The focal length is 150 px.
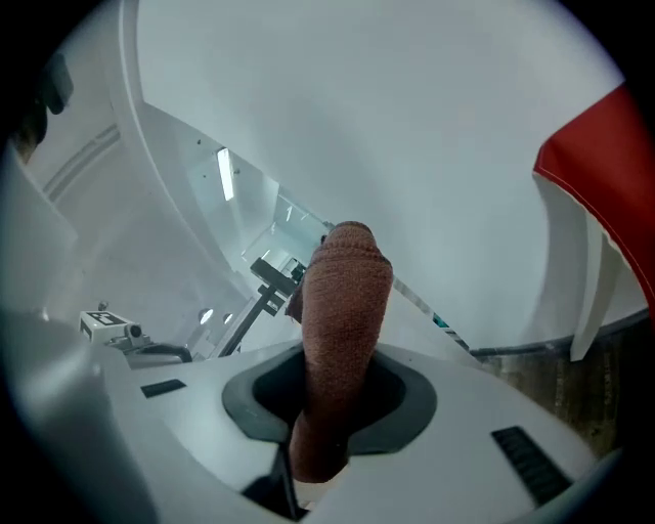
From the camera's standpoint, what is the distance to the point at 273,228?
4.391m

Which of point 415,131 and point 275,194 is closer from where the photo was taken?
point 415,131

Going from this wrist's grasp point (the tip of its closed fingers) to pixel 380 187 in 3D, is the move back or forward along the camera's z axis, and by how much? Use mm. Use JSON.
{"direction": "forward", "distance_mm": 147}

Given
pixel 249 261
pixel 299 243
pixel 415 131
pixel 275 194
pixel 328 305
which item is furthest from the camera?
pixel 299 243

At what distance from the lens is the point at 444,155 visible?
6.34 inches

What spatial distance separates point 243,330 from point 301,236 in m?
3.241

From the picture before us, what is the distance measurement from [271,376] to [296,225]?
397.8 centimetres

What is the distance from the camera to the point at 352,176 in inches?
10.37

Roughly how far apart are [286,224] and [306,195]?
393.2 cm

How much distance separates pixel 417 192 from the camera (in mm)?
226

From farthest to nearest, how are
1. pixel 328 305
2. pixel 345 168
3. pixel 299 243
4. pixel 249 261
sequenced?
pixel 299 243 → pixel 249 261 → pixel 345 168 → pixel 328 305

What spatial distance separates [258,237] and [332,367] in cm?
465.5

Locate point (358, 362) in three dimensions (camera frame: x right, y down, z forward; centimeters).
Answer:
(1.4, 4.8, 6.7)

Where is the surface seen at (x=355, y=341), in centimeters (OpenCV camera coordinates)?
(1.2, 3.6, 6.6)

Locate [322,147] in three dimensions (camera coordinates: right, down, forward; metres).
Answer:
(-0.014, -0.211, 0.244)

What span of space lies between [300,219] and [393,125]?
358.4 centimetres

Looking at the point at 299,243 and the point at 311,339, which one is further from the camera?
the point at 299,243

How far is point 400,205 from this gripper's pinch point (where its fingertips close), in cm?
25.8

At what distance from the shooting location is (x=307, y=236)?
13.053 feet

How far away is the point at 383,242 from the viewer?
0.345 m

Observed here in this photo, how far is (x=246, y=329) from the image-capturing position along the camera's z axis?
1179 millimetres

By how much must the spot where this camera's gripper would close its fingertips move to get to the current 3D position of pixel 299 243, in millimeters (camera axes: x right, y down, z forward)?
(-898, -642, 4304)

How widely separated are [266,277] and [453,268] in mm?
1429

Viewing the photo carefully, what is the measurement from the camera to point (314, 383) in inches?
2.70

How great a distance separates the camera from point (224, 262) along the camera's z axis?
281.2cm

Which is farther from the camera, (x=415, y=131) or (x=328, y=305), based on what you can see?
(x=415, y=131)

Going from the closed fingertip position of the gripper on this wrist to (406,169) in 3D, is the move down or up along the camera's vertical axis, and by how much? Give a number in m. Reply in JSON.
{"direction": "up", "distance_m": 0.201}
